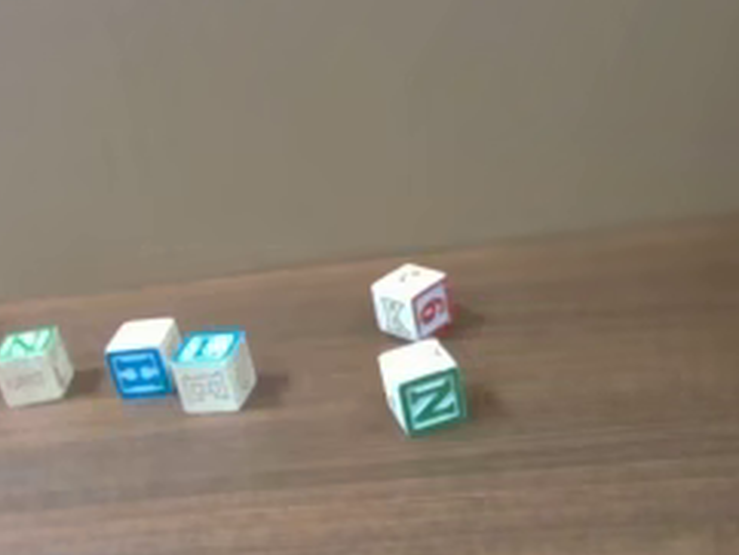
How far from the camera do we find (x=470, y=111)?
60.2cm

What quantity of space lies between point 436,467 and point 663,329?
14.8cm

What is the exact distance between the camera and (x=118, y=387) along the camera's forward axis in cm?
54.0

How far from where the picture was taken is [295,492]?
17.36 inches

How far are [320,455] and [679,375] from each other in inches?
6.80

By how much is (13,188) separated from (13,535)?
27.5 centimetres

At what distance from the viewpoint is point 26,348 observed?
1.801 ft

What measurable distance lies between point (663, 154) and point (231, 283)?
0.933 feet

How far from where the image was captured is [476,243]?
638mm

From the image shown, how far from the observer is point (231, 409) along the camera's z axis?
51.0 centimetres

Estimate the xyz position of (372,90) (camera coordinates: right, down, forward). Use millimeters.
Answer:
(4, -113, 601)

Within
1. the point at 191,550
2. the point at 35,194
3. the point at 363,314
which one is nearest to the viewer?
the point at 191,550

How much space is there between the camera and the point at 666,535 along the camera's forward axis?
1.217 ft

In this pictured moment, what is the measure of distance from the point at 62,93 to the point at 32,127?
0.104ft

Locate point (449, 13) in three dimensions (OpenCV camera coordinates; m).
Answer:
(0.048, -0.154, 0.576)

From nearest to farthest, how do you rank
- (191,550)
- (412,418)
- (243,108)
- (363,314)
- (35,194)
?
(191,550), (412,418), (363,314), (243,108), (35,194)

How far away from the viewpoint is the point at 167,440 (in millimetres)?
496

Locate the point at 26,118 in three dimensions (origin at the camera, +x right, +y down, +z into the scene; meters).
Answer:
(-0.208, -0.098, 0.634)

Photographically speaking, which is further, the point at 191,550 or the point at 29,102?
the point at 29,102

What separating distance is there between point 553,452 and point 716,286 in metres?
0.16

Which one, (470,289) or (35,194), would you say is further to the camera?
(35,194)

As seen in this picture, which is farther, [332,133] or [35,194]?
[35,194]

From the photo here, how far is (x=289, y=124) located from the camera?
61.8 centimetres
